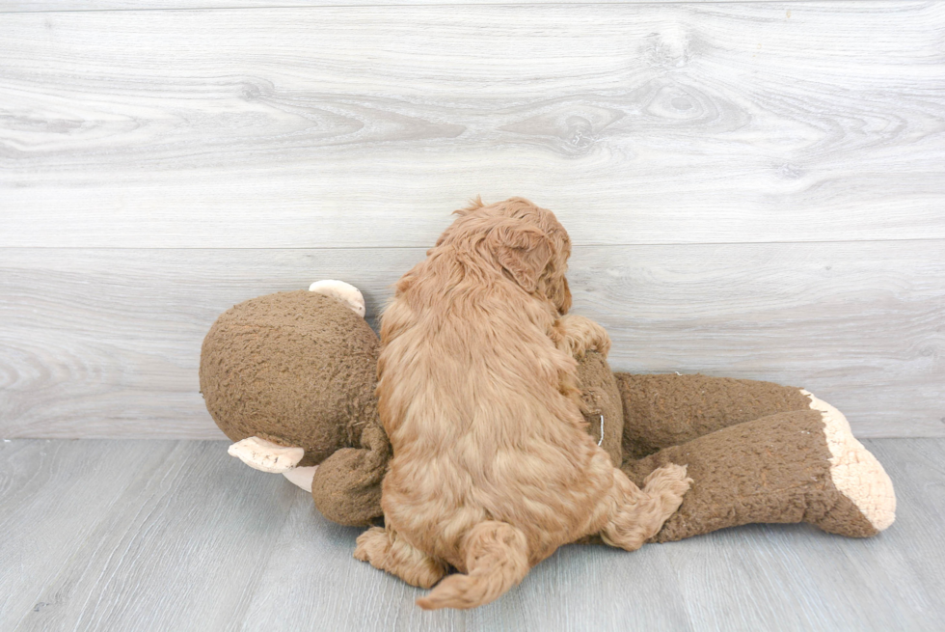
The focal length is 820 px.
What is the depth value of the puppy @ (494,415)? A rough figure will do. 65 cm
